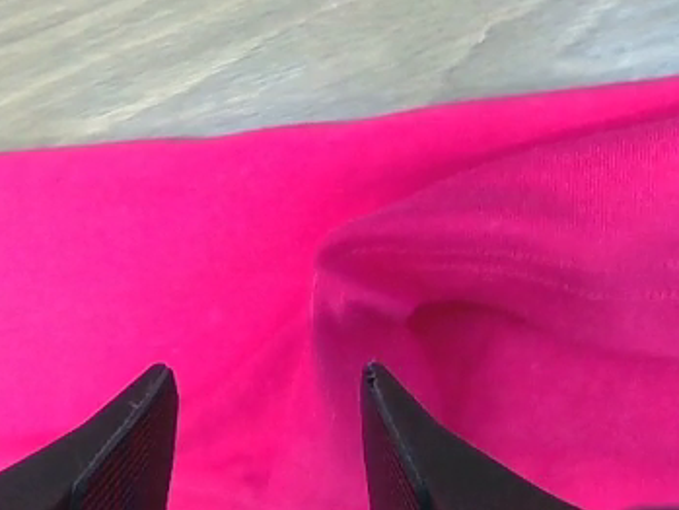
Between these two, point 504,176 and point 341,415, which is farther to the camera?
point 341,415

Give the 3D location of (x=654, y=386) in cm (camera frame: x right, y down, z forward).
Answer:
(8.1, 3.4, 19.9)

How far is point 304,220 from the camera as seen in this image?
225mm

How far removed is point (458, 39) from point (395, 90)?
0.070 feet

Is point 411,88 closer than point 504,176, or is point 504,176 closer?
point 504,176

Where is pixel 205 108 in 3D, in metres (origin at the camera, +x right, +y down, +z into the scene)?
(-0.042, -0.045, 0.235)

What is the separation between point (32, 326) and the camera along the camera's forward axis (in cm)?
25.6

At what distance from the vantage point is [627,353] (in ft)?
0.655

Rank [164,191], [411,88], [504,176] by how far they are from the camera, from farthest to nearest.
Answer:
[164,191] → [411,88] → [504,176]

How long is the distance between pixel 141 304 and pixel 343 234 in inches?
3.09

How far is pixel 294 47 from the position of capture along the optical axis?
0.740 ft

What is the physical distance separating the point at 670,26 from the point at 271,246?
121 millimetres

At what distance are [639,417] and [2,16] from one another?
0.765 ft

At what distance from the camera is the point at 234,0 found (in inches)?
9.02

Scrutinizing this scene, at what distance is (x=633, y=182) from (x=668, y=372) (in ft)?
0.164

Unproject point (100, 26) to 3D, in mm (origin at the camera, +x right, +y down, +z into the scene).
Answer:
(-77, -73, 243)

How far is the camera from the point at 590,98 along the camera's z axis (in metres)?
0.198

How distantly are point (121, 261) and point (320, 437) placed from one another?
8.5 cm

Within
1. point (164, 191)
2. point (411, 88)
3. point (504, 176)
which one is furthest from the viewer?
point (164, 191)

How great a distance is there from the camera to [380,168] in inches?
8.48

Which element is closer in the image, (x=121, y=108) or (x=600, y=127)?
(x=600, y=127)

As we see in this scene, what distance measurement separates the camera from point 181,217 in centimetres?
23.7

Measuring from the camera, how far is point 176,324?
241 mm
